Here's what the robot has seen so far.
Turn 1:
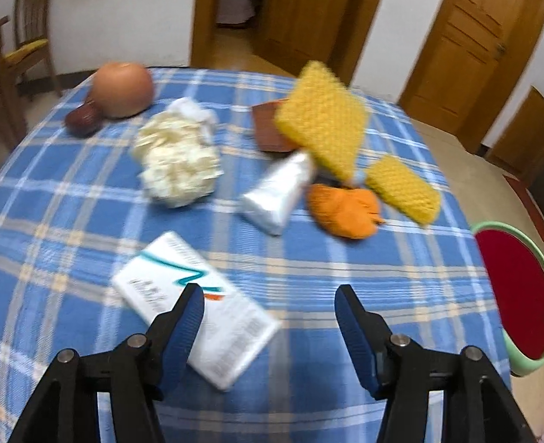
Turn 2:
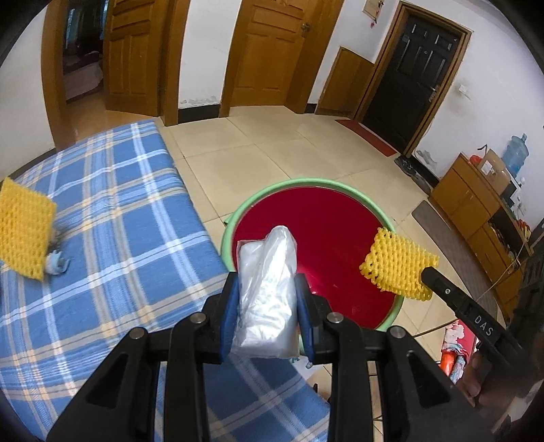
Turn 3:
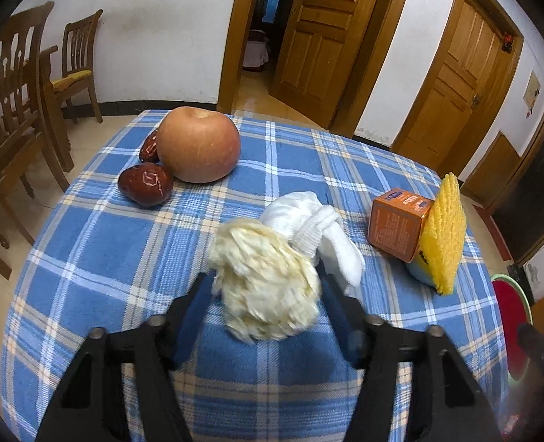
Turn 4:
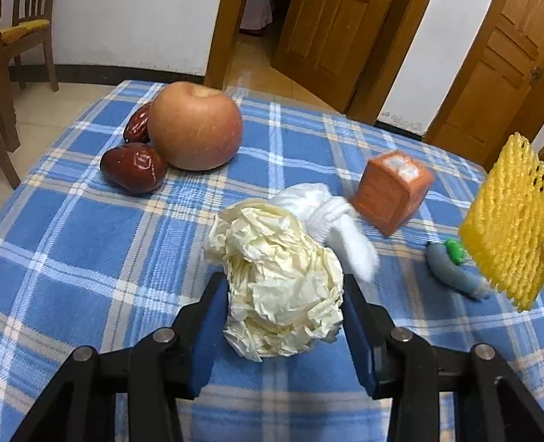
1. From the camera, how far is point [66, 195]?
0.175 metres
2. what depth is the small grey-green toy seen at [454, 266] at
0.194 metres
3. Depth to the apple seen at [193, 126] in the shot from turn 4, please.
0.185 metres
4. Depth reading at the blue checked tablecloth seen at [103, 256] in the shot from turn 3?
0.125 metres
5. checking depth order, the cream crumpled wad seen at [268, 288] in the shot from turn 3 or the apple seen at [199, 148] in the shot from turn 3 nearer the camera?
the cream crumpled wad
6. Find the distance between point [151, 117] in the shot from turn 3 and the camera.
0.262 metres
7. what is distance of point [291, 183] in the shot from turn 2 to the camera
0.303 metres
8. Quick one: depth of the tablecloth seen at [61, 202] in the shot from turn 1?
0.173 metres
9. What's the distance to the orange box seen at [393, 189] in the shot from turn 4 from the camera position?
0.197 metres
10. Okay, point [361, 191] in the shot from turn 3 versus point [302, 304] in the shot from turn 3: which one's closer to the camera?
point [302, 304] in the shot from turn 3
